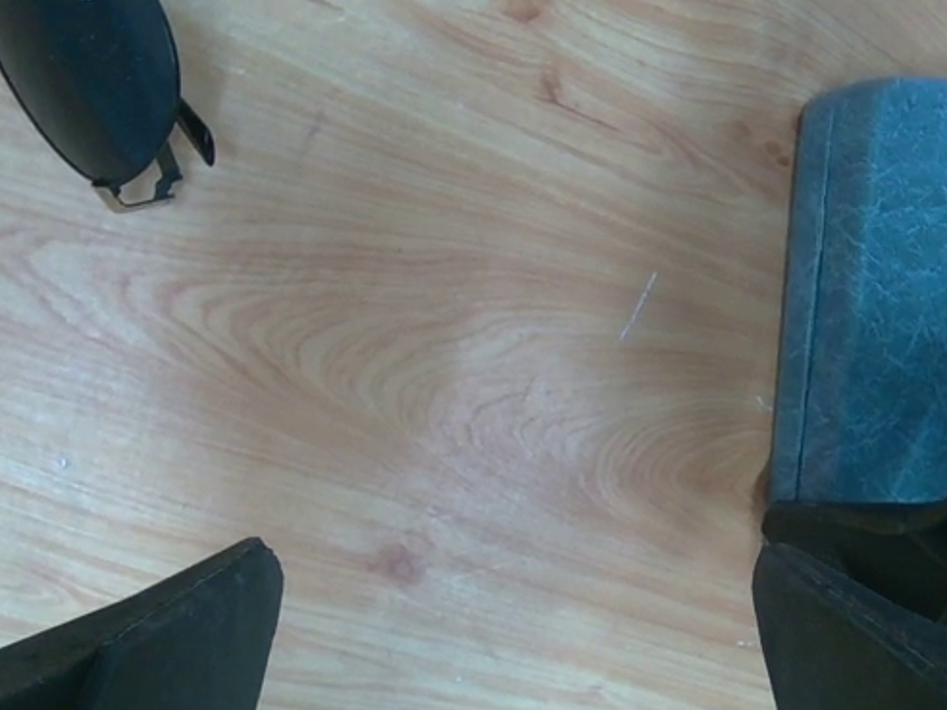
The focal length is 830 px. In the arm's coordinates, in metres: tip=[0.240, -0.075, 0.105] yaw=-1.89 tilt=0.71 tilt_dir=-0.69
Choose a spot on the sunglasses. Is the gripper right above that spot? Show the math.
Sunglasses: at (81, 60)
Spot straight below the gripper: (419, 443)
Offset right in the image: about -0.075 m
Offset up in the image: about 0.090 m
Image right, in the arm's axes = (cos(yaw), sin(yaw)) = (cos(-1.89), sin(-1.89)) = (-0.314, -0.949)
Image up, in the arm's axes = (-sin(yaw), cos(yaw)) = (0.949, -0.314)
Move = offset right * image right + offset up * image up = -0.075 * (-0.314, -0.949) + 0.090 * (0.949, -0.314) = (0.109, 0.043) m
Target = tip + move = (0.240, -0.075) + (0.109, 0.043) = (0.349, -0.032) m
Distance to move = sqrt(0.109^2 + 0.043^2) = 0.117 m
Lined up (within 0.02 m)? 0.117 >= 0.02, so no
